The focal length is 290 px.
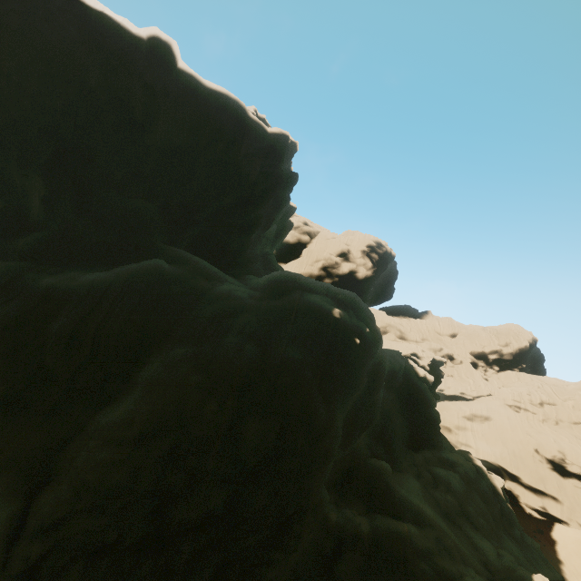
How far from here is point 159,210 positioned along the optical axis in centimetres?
2567

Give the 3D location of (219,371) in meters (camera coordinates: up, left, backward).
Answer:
(-4.29, 3.77, -15.35)

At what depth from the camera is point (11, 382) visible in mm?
16266

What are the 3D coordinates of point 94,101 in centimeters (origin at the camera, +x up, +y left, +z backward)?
(1404, 1451, -2155)

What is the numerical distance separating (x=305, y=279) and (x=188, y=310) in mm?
9756

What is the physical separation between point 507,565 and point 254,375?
793 inches

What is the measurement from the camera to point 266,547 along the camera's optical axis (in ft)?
46.7

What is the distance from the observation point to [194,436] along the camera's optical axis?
13344 millimetres

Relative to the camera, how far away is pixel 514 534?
81.8 feet

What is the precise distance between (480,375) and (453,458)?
39.7 meters

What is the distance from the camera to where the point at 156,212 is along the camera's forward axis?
25172 millimetres

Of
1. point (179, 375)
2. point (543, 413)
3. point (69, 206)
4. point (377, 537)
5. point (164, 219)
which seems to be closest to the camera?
point (179, 375)

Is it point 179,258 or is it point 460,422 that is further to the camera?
point 460,422

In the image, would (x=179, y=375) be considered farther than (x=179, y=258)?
No

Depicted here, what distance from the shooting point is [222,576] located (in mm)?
13719

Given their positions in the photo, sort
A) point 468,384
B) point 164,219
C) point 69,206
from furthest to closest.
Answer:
point 468,384, point 164,219, point 69,206

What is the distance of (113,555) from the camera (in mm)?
12359

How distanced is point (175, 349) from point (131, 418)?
4136mm

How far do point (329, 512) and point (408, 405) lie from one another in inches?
664

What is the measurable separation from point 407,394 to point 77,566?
2944cm

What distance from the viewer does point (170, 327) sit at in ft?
61.2

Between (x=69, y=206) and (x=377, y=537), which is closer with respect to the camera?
(x=377, y=537)

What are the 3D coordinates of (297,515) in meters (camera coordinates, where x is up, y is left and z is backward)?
(-11.31, -0.34, -14.62)
